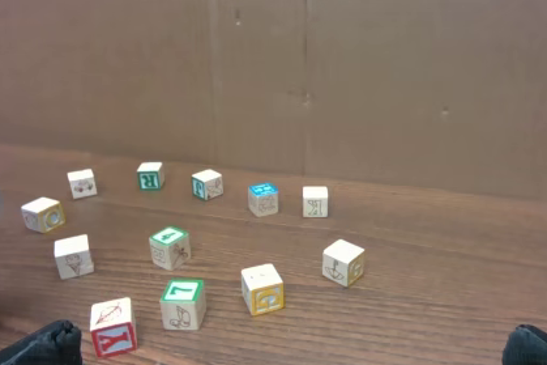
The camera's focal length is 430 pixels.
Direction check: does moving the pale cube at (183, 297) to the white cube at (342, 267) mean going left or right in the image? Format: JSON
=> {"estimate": "right"}
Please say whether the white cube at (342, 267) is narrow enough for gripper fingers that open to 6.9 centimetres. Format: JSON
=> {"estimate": true}
